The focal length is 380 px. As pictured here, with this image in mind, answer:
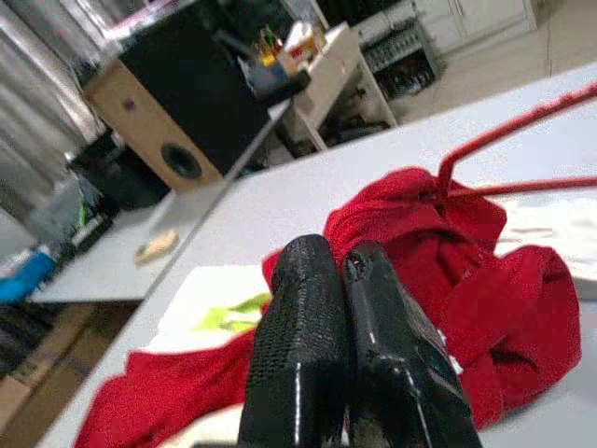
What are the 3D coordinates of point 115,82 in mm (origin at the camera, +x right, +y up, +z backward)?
(-395, 307, -814)

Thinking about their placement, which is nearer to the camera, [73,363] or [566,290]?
[566,290]

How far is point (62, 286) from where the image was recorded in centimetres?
104.0

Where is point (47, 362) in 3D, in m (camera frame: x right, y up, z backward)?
(-0.742, -0.407, -1.116)

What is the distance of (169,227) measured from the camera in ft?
2.893

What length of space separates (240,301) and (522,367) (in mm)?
340

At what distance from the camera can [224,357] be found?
37.0 centimetres

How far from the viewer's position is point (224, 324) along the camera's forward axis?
0.453 metres

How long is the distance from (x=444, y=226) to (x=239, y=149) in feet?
2.786

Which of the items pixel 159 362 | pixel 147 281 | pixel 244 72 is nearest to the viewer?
pixel 159 362

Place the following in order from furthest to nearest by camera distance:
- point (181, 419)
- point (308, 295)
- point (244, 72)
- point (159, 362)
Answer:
point (244, 72), point (159, 362), point (181, 419), point (308, 295)

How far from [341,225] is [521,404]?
215 millimetres

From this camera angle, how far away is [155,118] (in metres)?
0.849

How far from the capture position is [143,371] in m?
0.436

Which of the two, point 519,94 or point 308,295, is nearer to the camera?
point 308,295

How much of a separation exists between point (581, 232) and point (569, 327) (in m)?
0.141

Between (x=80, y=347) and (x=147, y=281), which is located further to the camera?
(x=80, y=347)

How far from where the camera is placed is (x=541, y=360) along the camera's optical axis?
0.199 metres

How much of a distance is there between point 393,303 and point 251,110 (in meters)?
0.970

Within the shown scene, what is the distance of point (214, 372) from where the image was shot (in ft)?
1.195

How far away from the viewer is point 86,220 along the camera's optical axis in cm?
120.1

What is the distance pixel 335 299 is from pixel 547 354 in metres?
0.190

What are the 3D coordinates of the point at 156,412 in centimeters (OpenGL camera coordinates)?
(-13.8, -18.2, -36.8)
